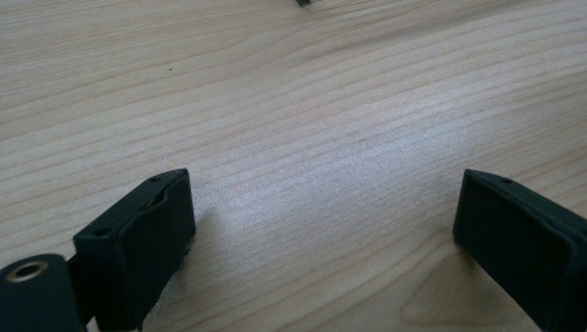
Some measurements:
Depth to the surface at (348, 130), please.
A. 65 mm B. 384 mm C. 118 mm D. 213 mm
C
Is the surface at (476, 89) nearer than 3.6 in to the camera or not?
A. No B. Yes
A
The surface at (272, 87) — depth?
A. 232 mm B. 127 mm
B
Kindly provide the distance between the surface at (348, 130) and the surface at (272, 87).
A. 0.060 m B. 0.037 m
B
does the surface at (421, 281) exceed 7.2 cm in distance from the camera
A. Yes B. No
A
